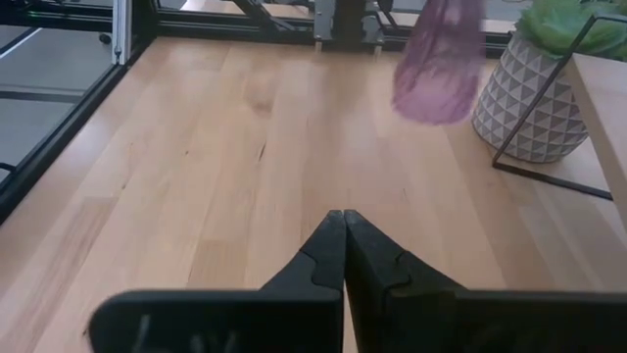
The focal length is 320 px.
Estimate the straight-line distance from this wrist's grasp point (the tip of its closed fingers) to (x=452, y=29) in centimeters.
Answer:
19.4

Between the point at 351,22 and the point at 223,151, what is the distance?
0.340 metres

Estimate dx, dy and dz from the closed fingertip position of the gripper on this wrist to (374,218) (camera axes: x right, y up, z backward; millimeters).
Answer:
(53, -26, -215)

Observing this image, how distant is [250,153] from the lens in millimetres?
377

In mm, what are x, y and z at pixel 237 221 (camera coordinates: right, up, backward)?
(-73, -45, -312)

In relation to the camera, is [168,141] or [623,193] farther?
[168,141]

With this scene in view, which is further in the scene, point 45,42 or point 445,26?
point 45,42

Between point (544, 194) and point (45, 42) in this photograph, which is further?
point (45, 42)

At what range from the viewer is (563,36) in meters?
0.301

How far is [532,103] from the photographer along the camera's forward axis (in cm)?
32.0

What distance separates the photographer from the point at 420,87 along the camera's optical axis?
0.849 feet

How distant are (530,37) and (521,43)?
0.56 inches

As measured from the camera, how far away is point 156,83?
1.524 feet

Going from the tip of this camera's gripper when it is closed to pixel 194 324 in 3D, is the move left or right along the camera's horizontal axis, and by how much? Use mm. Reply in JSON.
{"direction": "left", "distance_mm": 23}

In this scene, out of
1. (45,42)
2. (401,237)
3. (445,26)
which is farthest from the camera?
(45,42)

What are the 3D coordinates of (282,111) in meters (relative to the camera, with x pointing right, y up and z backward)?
(-0.041, 0.087, -0.435)

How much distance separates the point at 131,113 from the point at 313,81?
0.257 meters

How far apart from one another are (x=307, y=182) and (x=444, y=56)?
0.182 metres

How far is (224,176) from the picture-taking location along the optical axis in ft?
1.148

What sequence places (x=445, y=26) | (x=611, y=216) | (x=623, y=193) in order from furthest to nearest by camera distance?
(x=611, y=216), (x=445, y=26), (x=623, y=193)

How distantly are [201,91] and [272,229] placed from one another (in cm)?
25.9

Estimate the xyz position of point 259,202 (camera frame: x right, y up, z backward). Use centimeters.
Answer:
(-5.5, -2.9, -32.9)

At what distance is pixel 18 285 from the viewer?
10.15 inches

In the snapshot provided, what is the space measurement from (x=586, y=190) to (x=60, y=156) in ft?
1.982

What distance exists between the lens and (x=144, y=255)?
0.281 meters

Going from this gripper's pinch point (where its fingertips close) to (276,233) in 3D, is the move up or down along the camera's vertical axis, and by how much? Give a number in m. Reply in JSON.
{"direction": "down", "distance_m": 0.038}

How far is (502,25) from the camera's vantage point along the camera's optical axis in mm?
658
